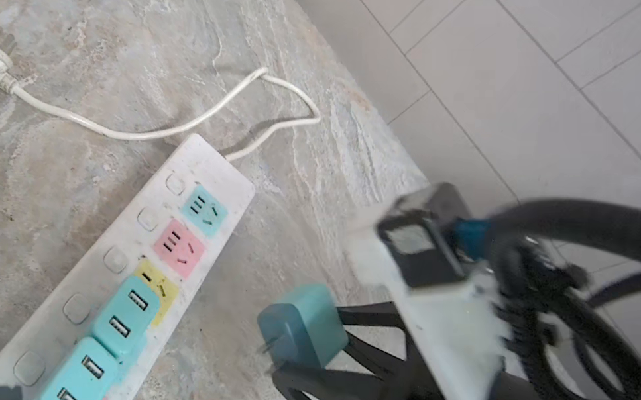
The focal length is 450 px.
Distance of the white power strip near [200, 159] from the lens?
The camera is 37.3 cm from the white power strip near [200, 159].
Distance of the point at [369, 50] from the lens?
The camera is 71.1 cm from the point at [369, 50].
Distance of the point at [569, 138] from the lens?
The camera is 62.9 cm from the point at [569, 138].
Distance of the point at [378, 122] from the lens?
The camera is 64.0 cm from the point at [378, 122].
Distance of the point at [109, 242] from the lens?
The camera is 28.8 cm from the point at [109, 242].
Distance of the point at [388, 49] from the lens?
The camera is 69.7 cm from the point at [388, 49].
